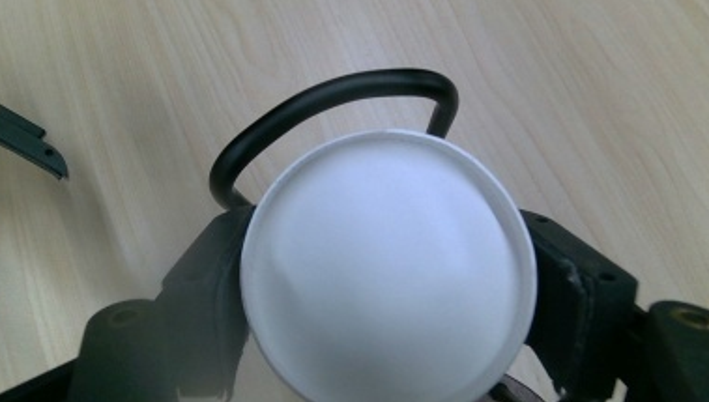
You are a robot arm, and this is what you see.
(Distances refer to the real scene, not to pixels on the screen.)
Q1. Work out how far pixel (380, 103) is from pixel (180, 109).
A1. ~12cm

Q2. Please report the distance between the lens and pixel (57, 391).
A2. ~6cm

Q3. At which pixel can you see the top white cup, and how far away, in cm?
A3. (391, 273), 7cm

